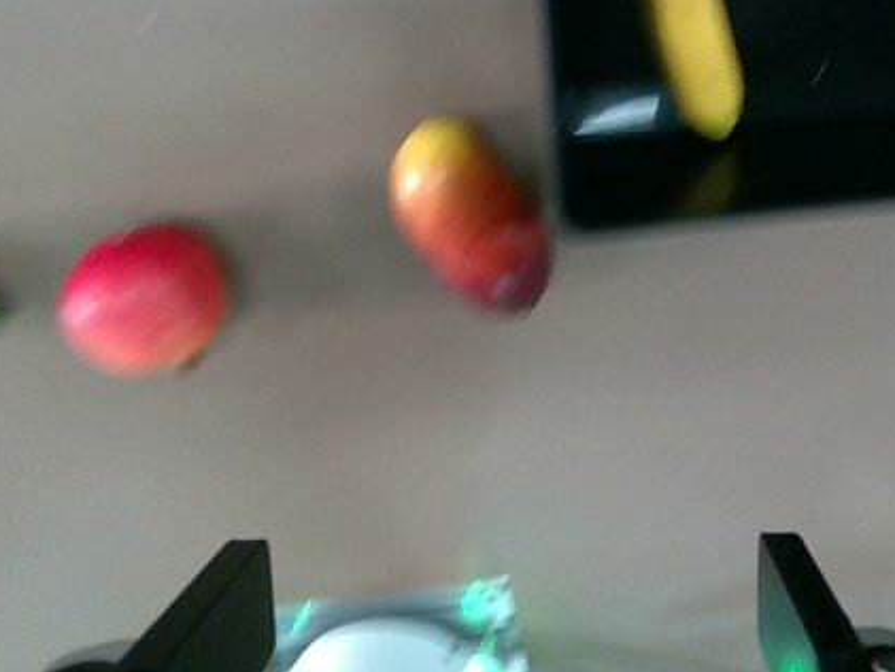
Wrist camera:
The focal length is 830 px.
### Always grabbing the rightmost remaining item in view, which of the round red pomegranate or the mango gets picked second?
the round red pomegranate

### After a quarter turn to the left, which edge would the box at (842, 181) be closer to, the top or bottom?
top

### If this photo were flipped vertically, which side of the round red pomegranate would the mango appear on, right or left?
right

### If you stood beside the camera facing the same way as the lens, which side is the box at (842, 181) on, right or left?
right

